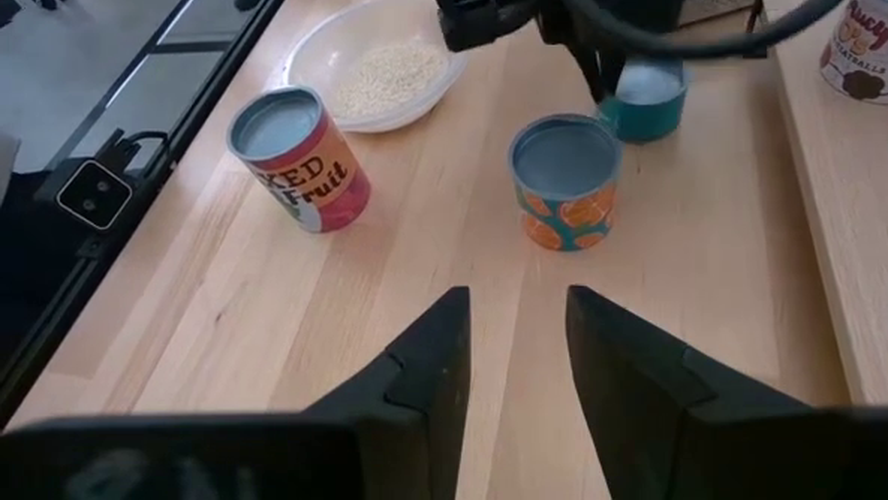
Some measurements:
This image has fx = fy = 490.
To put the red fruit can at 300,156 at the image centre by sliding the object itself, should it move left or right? right
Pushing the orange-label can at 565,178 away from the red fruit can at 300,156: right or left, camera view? right
